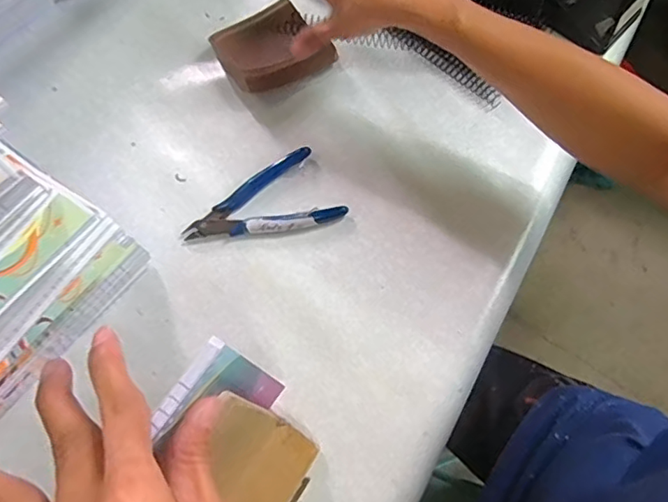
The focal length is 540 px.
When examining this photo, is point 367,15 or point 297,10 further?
point 297,10

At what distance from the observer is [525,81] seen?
0.351 meters

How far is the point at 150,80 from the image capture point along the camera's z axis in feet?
1.707

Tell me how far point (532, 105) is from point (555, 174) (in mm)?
108

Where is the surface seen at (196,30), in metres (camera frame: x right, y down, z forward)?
(-0.129, -0.213, 0.537)

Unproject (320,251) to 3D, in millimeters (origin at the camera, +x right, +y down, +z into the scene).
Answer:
(-8, -1, 442)

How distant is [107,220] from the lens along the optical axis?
0.395m

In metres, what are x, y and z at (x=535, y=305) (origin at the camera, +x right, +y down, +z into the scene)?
(0.483, 0.129, 1.258)

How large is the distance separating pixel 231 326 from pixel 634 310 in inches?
44.51

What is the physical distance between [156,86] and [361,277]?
26.4 cm

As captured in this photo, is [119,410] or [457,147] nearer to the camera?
[119,410]

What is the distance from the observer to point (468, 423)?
1.897 ft

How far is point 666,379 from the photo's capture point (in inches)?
46.85

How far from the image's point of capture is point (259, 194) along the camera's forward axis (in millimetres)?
465

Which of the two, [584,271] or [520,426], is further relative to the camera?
[584,271]

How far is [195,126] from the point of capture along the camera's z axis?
0.499 meters

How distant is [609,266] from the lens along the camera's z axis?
4.083ft

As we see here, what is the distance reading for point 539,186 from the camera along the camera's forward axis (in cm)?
44.8

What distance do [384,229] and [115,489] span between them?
27.9 cm

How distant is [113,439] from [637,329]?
1283mm

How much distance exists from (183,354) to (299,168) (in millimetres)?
171

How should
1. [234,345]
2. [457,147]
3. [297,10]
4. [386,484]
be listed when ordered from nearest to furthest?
[386,484] → [234,345] → [457,147] → [297,10]

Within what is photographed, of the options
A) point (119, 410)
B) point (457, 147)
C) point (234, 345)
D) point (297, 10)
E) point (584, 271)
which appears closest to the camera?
point (119, 410)
